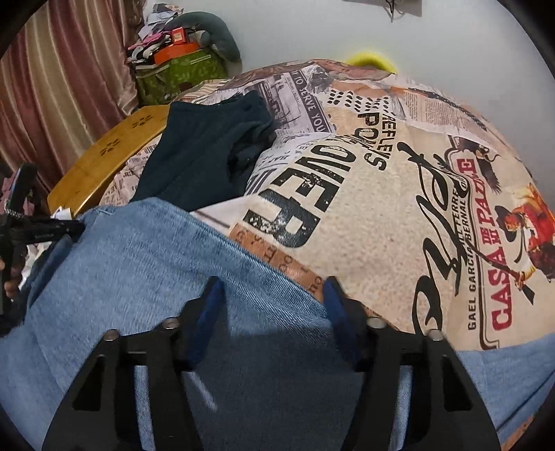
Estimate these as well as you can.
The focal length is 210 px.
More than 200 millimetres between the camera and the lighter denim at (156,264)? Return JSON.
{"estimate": false}
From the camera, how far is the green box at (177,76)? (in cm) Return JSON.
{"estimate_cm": 95.8}
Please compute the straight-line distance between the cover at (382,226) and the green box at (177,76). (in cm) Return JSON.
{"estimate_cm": 139.0}
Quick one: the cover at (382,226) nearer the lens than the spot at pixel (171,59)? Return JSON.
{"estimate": true}
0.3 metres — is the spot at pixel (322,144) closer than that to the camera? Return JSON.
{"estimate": true}
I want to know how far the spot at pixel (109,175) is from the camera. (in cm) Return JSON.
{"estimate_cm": 38.7}
